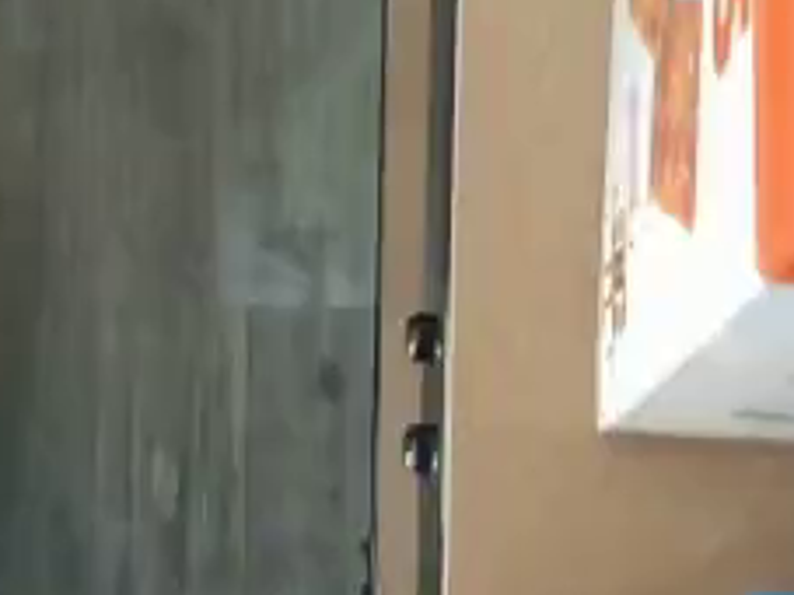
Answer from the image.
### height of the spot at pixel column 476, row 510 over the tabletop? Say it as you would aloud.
Zero centimetres.

